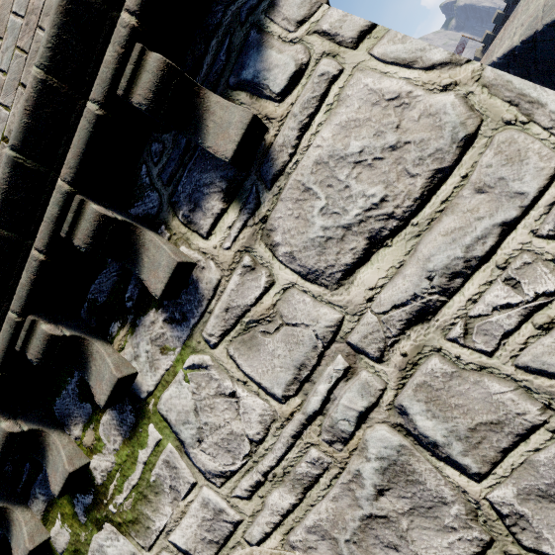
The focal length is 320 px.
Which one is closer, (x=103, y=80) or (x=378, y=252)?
(x=378, y=252)

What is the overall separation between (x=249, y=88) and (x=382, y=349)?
5.92 ft

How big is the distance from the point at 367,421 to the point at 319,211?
127 cm

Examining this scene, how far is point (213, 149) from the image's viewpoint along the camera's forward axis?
2000mm

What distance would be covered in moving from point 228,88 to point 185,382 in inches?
79.8

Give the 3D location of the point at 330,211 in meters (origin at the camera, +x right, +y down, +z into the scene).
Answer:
(0.31, -0.39, 1.88)

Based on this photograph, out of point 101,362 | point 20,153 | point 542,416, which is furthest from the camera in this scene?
point 101,362

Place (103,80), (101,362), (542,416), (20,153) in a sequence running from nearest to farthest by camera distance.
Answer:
(542,416) < (103,80) < (20,153) < (101,362)

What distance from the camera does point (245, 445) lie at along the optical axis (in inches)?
82.4

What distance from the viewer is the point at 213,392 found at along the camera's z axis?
2.18m

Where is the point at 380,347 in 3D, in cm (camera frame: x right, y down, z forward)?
(58, 40, 178)

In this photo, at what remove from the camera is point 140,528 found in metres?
2.44

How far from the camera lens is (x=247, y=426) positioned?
208cm

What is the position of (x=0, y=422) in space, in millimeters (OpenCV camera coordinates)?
(-2268, 1193, 2535)

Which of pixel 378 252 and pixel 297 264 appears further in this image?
pixel 297 264

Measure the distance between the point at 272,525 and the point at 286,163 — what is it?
234 centimetres

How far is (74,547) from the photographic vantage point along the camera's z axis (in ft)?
8.93

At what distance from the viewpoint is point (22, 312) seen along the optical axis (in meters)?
2.33

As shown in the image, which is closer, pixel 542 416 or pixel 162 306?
pixel 542 416

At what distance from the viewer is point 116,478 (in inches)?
99.5

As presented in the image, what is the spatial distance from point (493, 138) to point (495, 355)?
3.52ft

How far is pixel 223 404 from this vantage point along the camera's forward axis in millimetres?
2152

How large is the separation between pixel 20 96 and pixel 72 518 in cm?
340
